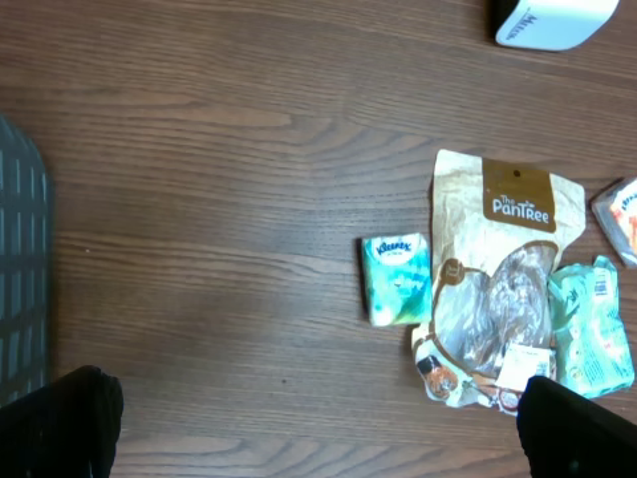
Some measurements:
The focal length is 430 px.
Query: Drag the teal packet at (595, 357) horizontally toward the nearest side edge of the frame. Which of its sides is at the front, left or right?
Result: Right.
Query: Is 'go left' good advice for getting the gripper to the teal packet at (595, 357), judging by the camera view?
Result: No.
